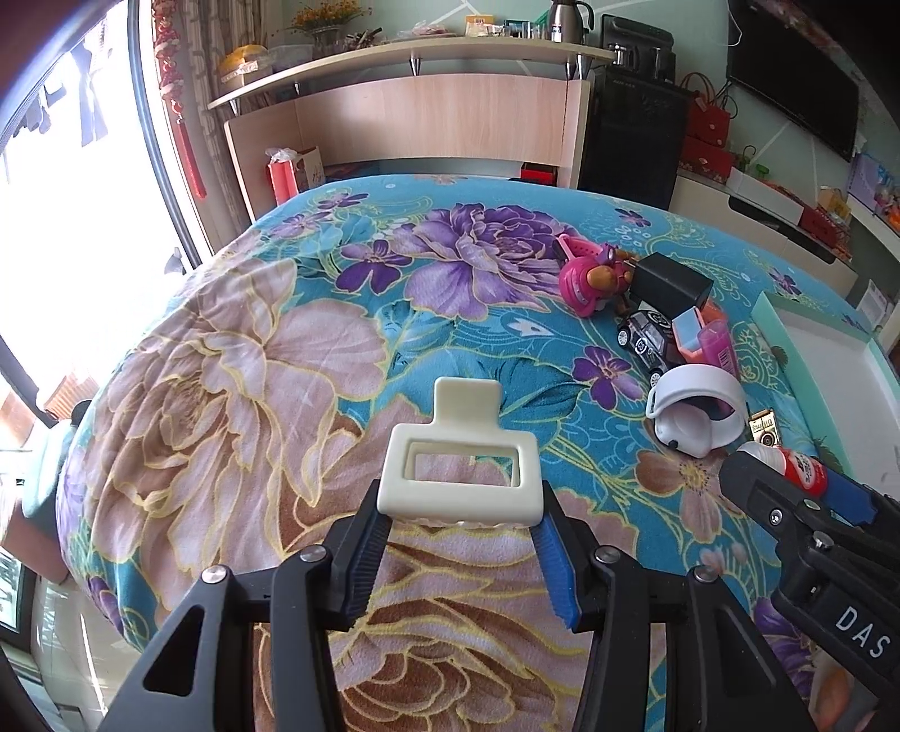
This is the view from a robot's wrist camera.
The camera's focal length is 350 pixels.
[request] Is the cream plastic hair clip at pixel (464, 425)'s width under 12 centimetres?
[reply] yes
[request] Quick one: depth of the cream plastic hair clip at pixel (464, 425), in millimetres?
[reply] about 120 millimetres
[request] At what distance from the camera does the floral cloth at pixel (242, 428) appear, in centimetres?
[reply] about 17.6 centimetres
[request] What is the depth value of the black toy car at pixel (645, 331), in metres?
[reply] about 0.192 metres
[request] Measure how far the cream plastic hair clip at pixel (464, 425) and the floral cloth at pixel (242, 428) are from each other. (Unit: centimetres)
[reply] about 14.2 centimetres
